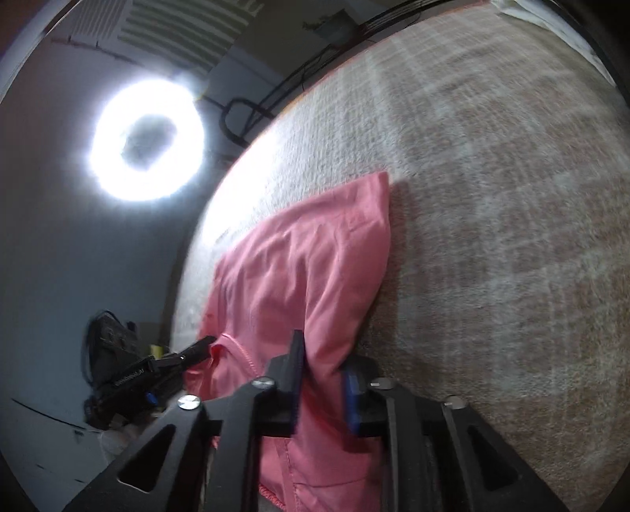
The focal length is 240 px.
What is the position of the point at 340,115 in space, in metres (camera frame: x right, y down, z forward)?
(0.023, -0.146, 0.192)

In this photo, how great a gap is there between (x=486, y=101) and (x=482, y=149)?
0.040m

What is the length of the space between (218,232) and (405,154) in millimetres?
303

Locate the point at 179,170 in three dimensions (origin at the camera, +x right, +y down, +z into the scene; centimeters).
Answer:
(-30.3, -22.5, 44.2)

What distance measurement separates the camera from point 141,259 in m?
2.057

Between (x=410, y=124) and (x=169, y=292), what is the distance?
2.682m

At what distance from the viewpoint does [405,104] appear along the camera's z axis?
0.436ft

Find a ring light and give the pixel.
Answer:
(148, 138)

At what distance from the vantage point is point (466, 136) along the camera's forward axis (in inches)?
3.70

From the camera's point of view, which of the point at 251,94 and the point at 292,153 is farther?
the point at 251,94

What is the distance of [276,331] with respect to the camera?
0.132m

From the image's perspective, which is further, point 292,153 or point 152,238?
point 152,238

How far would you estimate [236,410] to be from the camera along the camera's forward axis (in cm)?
6.1

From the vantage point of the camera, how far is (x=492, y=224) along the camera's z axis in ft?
0.257

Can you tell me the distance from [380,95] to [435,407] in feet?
0.693

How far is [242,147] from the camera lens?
903 millimetres

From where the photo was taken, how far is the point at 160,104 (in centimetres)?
33.6

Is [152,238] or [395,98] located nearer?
[395,98]
